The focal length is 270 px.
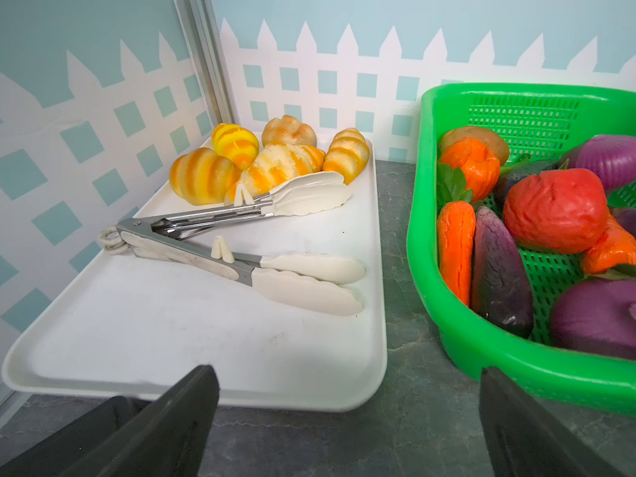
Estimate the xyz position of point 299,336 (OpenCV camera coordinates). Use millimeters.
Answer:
(-13, 71, 214)

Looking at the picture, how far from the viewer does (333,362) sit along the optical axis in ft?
0.649

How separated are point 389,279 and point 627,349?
15.6cm

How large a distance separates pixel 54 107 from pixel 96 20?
0.096m

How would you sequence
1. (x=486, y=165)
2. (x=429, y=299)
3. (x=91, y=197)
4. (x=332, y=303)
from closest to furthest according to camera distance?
(x=429, y=299) < (x=332, y=303) < (x=486, y=165) < (x=91, y=197)

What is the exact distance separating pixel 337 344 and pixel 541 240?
0.621ft

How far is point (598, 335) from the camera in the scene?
0.471ft

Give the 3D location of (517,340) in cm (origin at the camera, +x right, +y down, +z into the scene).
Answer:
(8.6, 4.1, 10.6)

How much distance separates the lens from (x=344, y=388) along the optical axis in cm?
18.5

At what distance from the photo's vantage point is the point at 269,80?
425mm

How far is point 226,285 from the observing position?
0.826ft

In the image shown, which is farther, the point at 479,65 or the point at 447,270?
the point at 479,65

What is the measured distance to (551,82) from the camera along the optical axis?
314mm

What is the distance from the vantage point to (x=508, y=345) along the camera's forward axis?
0.105 m

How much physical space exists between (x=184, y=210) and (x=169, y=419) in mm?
294

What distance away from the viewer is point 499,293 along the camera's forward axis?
0.588ft

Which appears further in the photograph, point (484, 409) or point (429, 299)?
point (429, 299)
